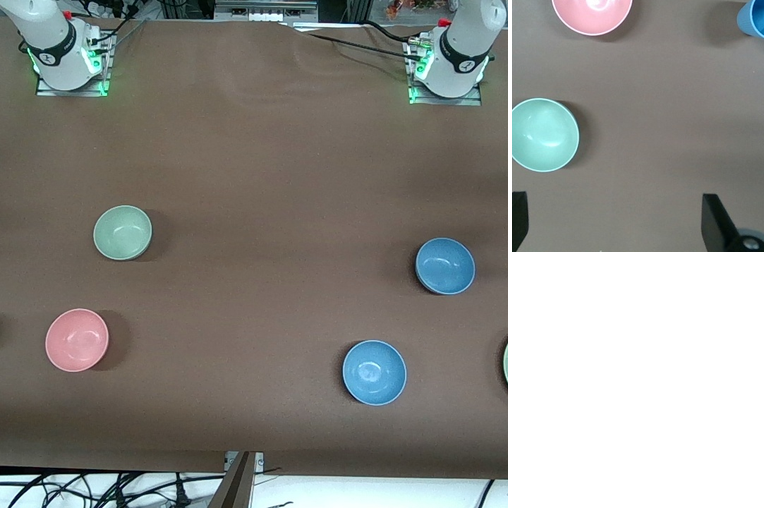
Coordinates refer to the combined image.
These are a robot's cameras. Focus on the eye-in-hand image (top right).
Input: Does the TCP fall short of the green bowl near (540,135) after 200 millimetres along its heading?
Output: Yes.
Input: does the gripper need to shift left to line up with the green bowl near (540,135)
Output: Yes.
